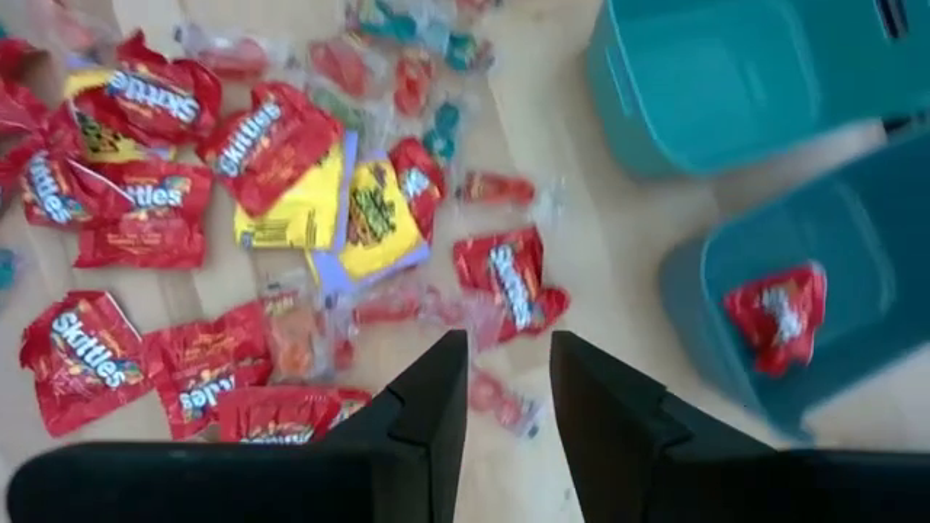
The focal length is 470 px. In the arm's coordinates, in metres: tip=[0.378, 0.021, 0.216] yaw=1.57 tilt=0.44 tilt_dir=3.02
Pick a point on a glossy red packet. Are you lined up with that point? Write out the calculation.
Glossy red packet: at (499, 260)
Where the gripper would land: (462, 317)
Error right in the picture ≈ 0.025 m
Error up in the picture ≈ 0.039 m
Picture right, in the arm's axes = (cos(yaw), sin(yaw)) = (cos(1.57), sin(1.57)) = (0.001, 1.000)
Picture up, in the arm's axes = (-sin(yaw), cos(yaw)) = (-1.000, 0.001)
Move = error right · picture right + error up · picture up = 0.025 · (0.001, 1.000) + 0.039 · (-1.000, 0.001) = (-0.039, 0.025) m
New position = tip + move = (0.378, 0.021) + (-0.039, 0.025) = (0.339, 0.046) m
Length of the move = √((-0.039)² + 0.025²) = 0.046 m
Lined up (within 0.02 m)? 0.046 ≥ 0.02, so no
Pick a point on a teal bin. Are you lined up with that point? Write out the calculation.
Teal bin: at (847, 224)
Where the gripper would land: (462, 317)
Error right in the picture ≈ 0.302 m
Error up in the picture ≈ 0.073 m
Picture right, in the arm's axes = (cos(yaw), sin(yaw)) = (cos(1.57), sin(1.57)) = (0.001, 1.000)
Picture up, in the arm's axes = (-sin(yaw), cos(yaw)) = (-1.000, 0.001)
Move = error right · picture right + error up · picture up = 0.302 · (0.001, 1.000) + 0.073 · (-1.000, 0.001) = (-0.073, 0.302) m
New position = tip + move = (0.378, 0.021) + (-0.073, 0.302) = (0.305, 0.323) m
Length of the move = √((-0.073)² + 0.302²) = 0.311 m
Lined up (within 0.02 m)? 0.311 ≥ 0.02, so no
